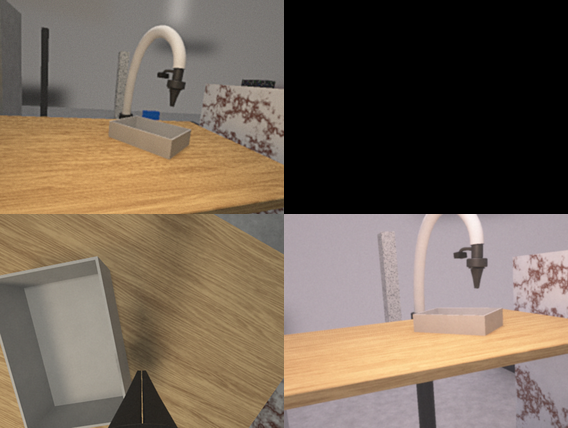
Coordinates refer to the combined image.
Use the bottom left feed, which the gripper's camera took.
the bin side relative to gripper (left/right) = left
